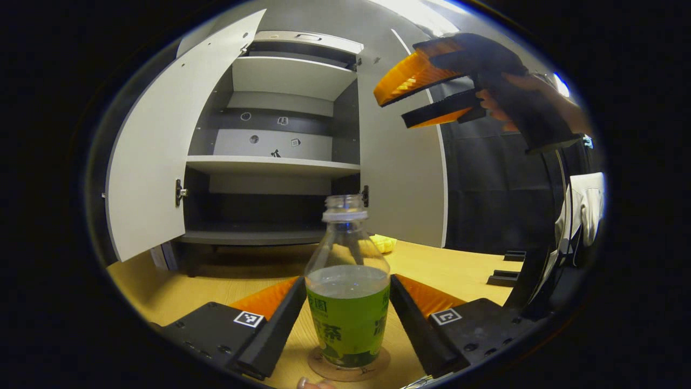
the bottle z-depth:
0.089 meters.
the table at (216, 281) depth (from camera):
0.302 meters.
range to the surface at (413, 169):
0.312 meters.
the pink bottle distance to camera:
Not found.
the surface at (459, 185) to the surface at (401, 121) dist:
0.804 meters.
